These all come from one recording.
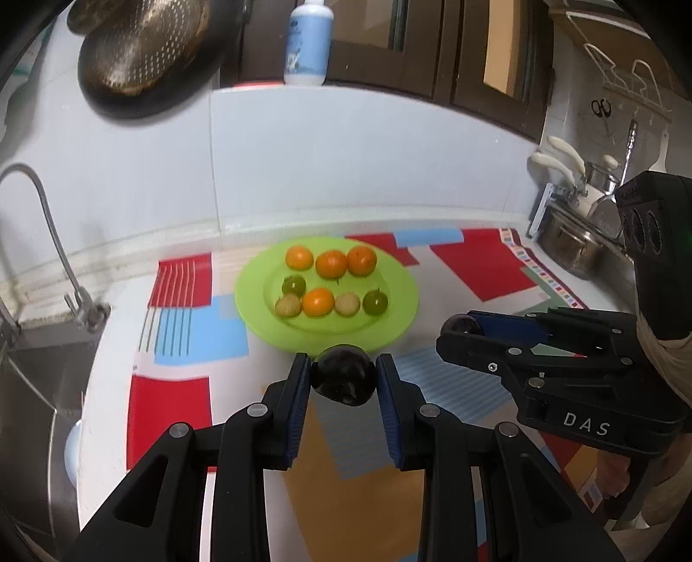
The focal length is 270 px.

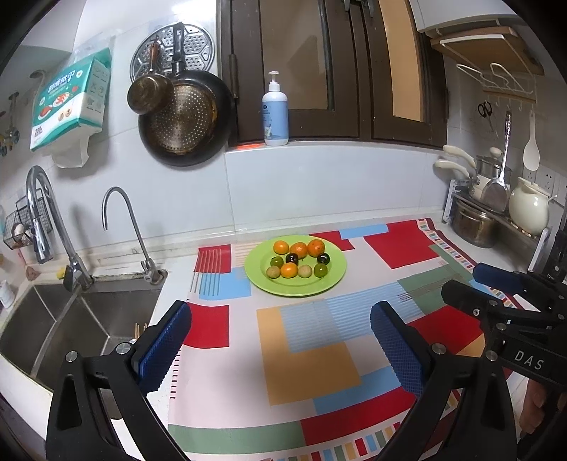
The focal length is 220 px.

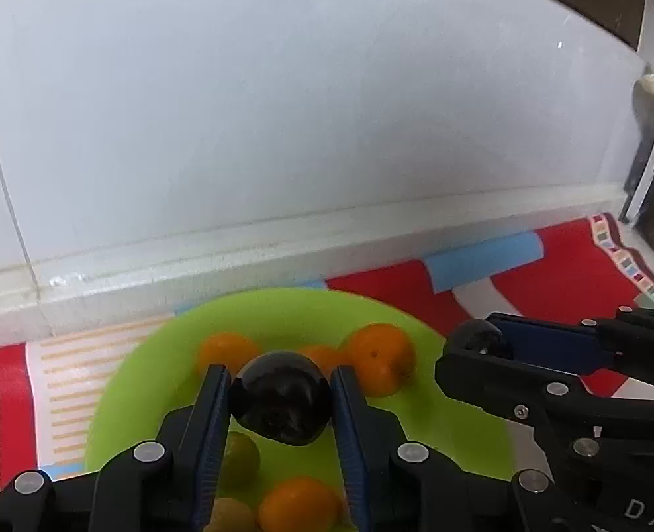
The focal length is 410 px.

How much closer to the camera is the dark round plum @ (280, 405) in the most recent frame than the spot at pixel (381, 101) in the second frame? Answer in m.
0.387
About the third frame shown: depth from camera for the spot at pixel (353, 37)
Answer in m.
0.205
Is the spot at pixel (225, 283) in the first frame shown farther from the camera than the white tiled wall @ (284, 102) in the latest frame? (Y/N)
Y.
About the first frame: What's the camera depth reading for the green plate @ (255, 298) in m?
0.289
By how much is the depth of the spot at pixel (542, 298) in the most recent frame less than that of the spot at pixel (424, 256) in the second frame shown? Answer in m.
0.145
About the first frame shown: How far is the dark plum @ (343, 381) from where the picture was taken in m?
0.107
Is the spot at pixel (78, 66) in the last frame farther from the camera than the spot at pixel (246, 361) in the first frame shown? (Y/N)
N.
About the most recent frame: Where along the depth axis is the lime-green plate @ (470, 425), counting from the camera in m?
0.203
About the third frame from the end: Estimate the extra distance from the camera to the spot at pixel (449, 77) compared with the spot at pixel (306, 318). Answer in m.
0.057
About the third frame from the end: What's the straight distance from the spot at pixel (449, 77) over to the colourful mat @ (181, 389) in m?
0.618
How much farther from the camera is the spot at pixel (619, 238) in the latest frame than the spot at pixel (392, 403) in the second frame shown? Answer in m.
0.247
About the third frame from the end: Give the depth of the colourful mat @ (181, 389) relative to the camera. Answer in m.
0.203
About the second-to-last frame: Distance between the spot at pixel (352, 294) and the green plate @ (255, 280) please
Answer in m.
0.189
